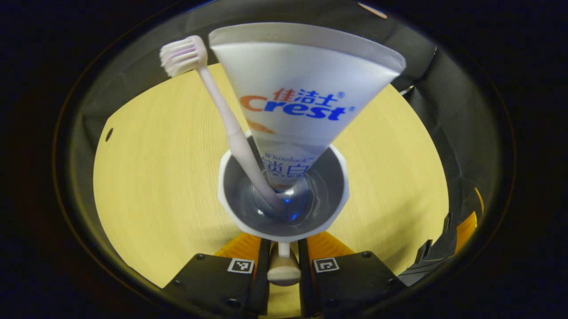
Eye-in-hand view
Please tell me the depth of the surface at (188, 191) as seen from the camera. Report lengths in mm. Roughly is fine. About 184 mm.
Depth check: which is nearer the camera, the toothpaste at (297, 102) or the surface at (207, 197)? The toothpaste at (297, 102).
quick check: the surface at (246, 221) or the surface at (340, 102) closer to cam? The surface at (340, 102).
